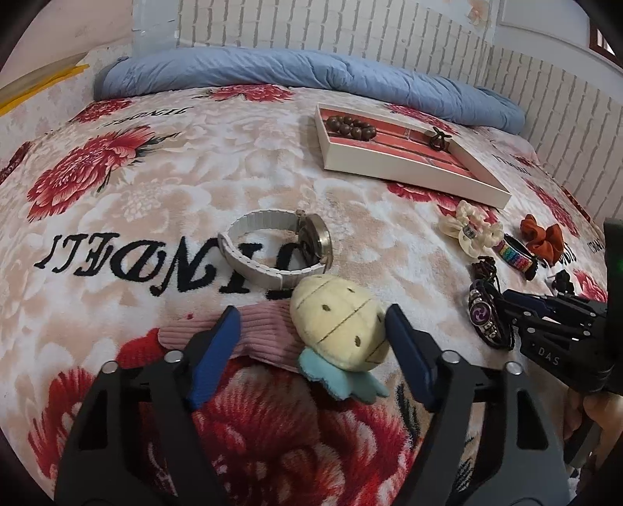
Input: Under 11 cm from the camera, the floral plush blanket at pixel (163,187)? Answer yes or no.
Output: no
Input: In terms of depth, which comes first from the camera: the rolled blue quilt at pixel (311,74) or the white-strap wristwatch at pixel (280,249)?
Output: white-strap wristwatch
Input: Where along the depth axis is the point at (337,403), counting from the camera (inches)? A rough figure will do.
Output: 4
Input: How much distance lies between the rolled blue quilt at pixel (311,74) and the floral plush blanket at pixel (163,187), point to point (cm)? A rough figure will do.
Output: 73
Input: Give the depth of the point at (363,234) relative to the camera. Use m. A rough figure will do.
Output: 0.21
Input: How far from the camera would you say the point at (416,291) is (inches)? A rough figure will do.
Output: 7
